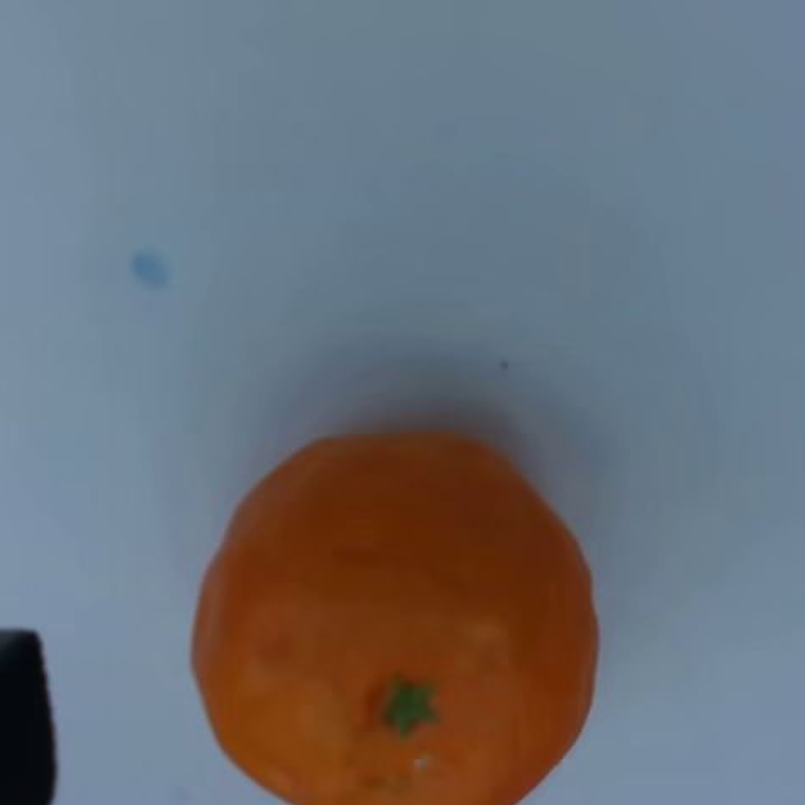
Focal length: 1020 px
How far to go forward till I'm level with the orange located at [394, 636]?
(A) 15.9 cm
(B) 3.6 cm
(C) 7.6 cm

B

